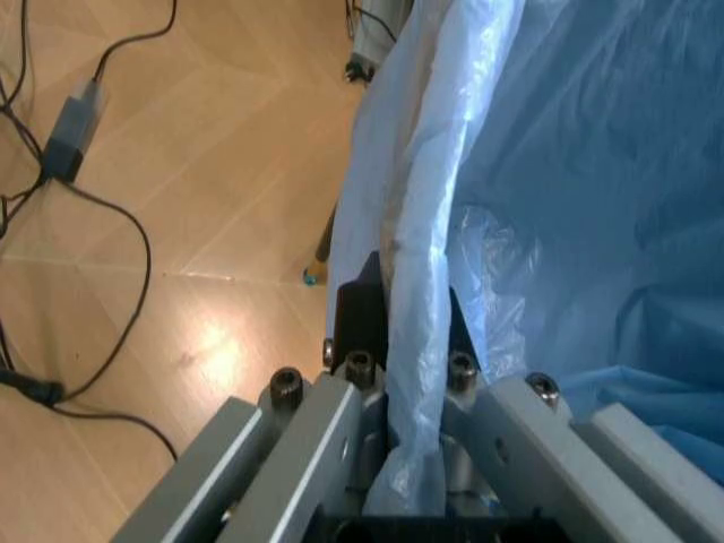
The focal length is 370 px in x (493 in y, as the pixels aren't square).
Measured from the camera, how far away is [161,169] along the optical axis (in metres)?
0.803

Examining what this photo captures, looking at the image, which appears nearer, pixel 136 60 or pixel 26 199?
pixel 26 199

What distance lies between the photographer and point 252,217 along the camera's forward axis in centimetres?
83.8

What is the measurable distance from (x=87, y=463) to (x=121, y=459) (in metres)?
0.055

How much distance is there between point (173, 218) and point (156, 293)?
0.127 m

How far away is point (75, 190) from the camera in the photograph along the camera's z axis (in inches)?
29.44

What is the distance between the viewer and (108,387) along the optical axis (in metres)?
0.695

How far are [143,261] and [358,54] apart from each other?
637 mm

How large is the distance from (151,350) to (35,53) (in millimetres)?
546

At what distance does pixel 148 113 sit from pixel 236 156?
0.203 m

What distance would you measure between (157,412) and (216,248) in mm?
274

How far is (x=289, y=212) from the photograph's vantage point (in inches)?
33.99

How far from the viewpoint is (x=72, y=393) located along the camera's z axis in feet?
2.222

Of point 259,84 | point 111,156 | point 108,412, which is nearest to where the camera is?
point 108,412

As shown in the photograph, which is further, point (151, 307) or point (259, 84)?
point (259, 84)

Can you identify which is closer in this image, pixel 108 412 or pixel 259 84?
pixel 108 412

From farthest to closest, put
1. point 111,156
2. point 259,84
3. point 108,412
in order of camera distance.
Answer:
point 259,84
point 111,156
point 108,412

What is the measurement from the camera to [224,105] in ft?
2.858

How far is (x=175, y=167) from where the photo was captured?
812 mm

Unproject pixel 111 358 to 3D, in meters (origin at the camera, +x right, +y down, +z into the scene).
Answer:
(-0.489, 0.127, 0.705)

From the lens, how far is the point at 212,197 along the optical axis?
821 millimetres

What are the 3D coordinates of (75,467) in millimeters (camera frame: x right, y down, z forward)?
(-522, 268, 657)

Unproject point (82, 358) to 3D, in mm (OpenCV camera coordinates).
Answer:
(-538, 125, 693)
